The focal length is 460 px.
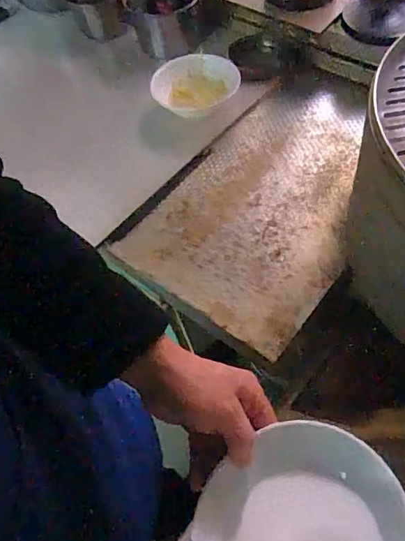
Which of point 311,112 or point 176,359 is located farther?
point 311,112

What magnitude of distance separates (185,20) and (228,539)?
971 millimetres

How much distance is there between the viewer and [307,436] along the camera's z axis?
0.435 m

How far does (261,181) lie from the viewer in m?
0.790

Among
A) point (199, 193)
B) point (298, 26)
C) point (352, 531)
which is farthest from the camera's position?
point (298, 26)

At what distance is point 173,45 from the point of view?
1.051 metres

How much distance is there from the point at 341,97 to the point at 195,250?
0.464 metres

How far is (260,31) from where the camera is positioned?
971 mm

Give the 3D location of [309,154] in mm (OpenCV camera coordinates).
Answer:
(200, -213, 808)

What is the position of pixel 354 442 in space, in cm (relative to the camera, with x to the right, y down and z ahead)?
(14.2, 15.5, 42.1)

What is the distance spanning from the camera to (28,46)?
1.184m

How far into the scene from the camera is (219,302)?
0.687 metres

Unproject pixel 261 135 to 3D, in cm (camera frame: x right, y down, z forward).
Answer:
(11.7, -25.7, 84.5)

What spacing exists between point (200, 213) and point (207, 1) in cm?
50.7

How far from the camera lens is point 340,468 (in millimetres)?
420

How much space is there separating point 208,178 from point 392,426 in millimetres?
487

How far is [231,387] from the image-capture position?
1.388 ft

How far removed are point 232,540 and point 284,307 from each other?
0.318 m

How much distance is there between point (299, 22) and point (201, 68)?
0.772 ft

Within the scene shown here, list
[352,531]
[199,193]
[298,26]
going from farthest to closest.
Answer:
[298,26]
[199,193]
[352,531]

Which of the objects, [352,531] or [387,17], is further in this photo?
[387,17]

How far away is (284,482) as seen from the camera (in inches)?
16.94
